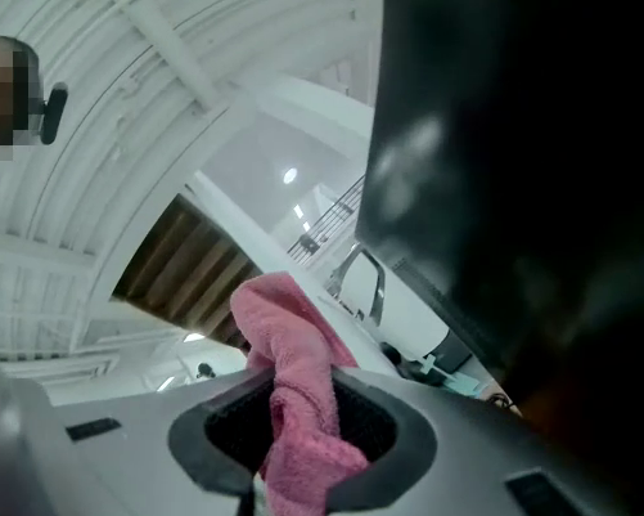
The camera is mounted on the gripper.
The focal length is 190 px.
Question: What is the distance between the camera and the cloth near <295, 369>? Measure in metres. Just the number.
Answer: 0.079

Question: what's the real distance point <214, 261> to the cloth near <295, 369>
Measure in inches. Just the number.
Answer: 85.8

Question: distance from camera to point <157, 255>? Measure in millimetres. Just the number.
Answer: 1547

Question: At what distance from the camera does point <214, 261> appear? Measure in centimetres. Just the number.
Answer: 192.1

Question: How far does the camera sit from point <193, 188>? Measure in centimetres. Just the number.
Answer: 132.0

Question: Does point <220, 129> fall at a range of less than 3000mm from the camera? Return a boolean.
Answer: true

